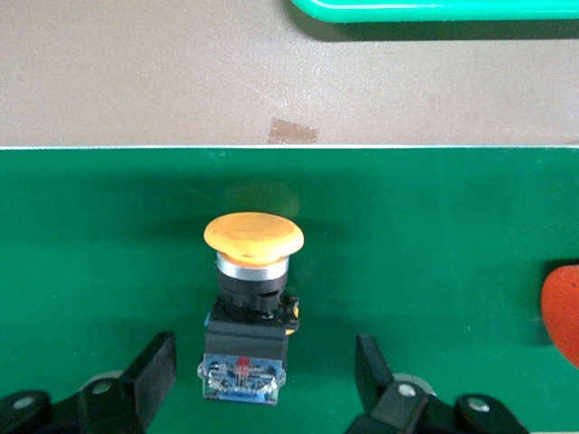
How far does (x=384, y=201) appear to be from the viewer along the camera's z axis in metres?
0.156

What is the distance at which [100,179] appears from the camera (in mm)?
151

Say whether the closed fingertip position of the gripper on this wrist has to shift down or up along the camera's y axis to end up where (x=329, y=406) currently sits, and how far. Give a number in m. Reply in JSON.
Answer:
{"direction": "down", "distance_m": 0.037}

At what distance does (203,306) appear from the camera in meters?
0.166

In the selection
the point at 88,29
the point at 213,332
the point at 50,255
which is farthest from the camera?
the point at 88,29

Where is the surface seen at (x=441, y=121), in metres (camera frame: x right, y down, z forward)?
(0.094, -0.060, 0.217)

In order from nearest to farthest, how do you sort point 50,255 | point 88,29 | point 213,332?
point 213,332, point 50,255, point 88,29

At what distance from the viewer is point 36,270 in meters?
0.159

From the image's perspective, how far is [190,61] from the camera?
0.679 feet

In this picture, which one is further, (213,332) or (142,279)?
(142,279)

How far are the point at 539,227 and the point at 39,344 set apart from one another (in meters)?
0.243

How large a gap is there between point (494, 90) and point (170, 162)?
19.5 centimetres

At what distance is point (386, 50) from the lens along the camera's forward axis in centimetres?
20.7

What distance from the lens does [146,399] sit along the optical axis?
0.398ft

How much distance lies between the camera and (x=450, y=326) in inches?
6.72

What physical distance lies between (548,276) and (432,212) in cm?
6.7

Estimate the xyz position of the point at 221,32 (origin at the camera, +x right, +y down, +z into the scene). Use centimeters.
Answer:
(-4.1, -10.9, 20.3)

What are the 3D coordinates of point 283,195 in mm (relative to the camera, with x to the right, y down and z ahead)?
(-4, -10, 155)

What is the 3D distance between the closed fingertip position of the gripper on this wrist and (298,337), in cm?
1.6

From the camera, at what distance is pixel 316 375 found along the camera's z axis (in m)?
0.175

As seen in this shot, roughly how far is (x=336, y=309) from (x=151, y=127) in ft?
0.506

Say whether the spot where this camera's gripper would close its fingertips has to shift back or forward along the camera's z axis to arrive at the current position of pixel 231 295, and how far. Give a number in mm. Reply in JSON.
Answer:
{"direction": "back", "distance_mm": 23}

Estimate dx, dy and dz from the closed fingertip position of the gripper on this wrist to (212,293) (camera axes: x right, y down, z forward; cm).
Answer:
(-2.7, -2.4, 0.1)

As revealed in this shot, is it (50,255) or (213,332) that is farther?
(50,255)

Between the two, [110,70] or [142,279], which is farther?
[110,70]

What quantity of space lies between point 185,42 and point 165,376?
17.9cm

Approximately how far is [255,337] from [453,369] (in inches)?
4.23
